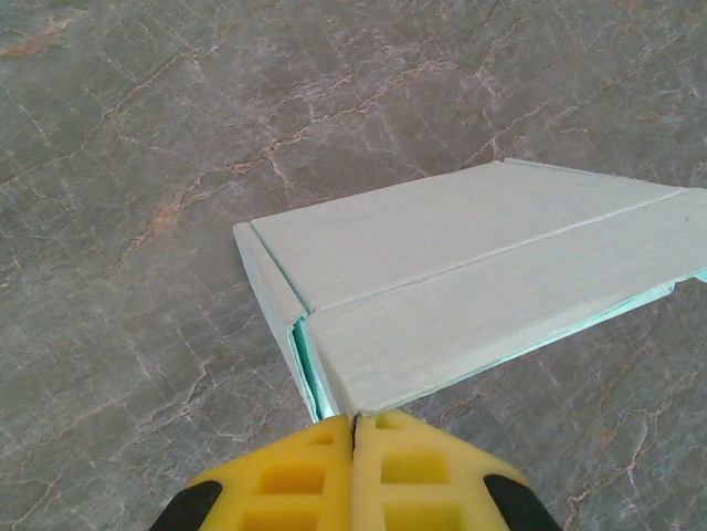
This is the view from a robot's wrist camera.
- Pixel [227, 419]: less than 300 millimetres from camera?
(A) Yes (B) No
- A
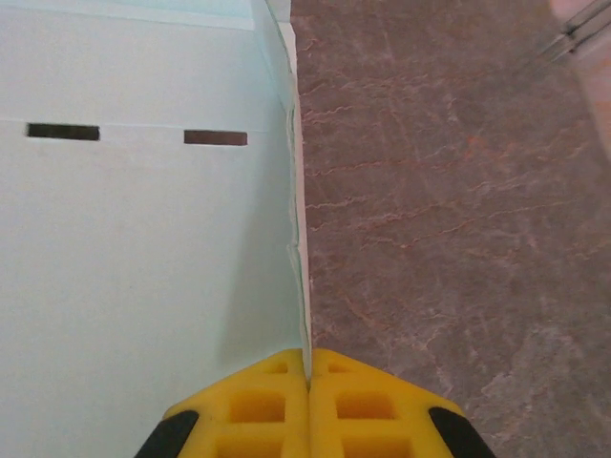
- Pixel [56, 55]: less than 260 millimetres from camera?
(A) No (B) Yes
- B
